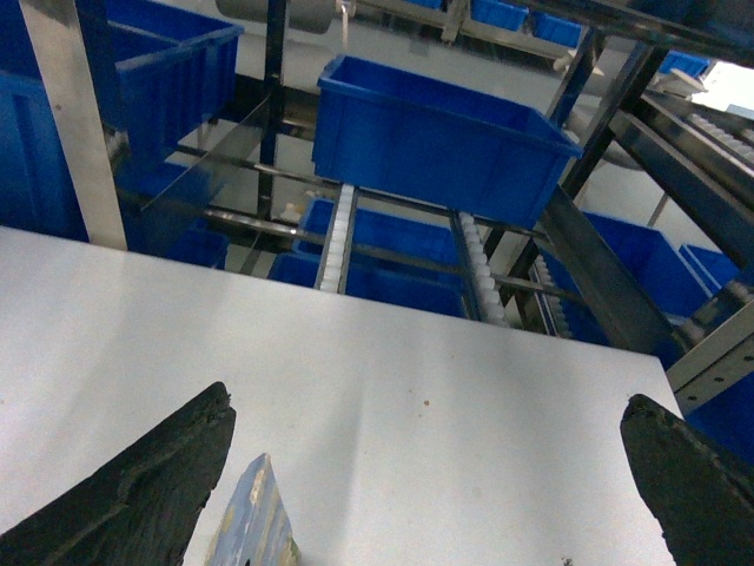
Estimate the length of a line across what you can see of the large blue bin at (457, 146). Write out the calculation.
True span ≈ 43.8 cm
Edge pixels: (318, 111), (561, 172)
Span in pixels = √((561 - 318)² + (172 - 111)²) = 251 px
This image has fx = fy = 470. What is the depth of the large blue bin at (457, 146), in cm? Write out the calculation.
Distance from the camera = focal length × true span / span in pixels = 470 × 43.8 / 251 = 82.0 cm
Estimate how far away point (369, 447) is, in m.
0.381
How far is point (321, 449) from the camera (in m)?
0.371
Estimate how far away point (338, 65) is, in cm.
87.2
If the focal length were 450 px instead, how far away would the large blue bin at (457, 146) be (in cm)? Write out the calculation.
Distance from the camera = focal length × true span / span in pixels = 450 × 43.8 / 251 = 78.5 cm
